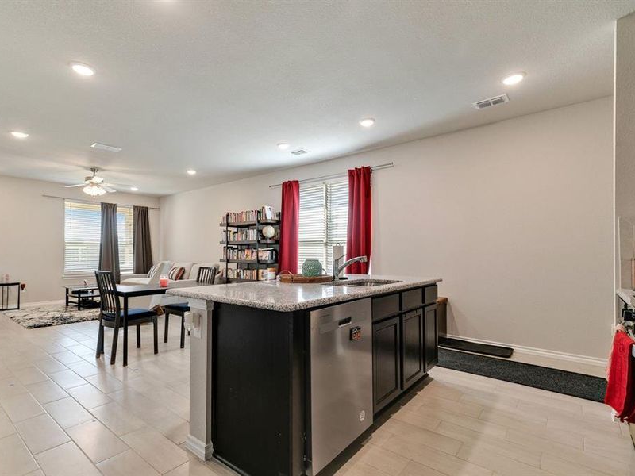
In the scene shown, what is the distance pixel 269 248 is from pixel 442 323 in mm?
3189

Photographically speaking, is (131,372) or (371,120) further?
(371,120)

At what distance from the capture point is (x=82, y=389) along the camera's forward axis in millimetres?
2755

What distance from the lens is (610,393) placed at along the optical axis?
158 centimetres

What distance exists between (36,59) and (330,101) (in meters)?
2.46

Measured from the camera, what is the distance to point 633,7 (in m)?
2.15

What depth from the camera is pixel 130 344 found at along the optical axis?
4141mm

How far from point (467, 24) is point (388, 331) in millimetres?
2144

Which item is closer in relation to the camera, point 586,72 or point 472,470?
point 472,470

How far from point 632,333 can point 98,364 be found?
4.23 meters

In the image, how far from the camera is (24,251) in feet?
22.3

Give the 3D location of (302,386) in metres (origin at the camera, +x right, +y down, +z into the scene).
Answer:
(-0.08, 0.73, 1.63)

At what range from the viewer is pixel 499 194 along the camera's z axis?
395 cm

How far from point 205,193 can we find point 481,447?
287 inches

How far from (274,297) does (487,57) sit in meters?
2.49

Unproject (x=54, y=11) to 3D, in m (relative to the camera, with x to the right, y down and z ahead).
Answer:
(-1.64, -1.41, 2.02)

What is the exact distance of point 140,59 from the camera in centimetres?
255

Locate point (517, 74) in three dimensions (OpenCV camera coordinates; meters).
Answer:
(1.72, -1.40, 2.91)

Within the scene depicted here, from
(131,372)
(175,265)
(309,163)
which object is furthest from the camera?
(175,265)

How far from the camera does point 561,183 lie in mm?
3595

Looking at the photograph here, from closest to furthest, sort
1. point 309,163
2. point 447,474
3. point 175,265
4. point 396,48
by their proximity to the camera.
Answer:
point 447,474 → point 396,48 → point 309,163 → point 175,265

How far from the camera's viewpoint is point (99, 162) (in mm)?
5476
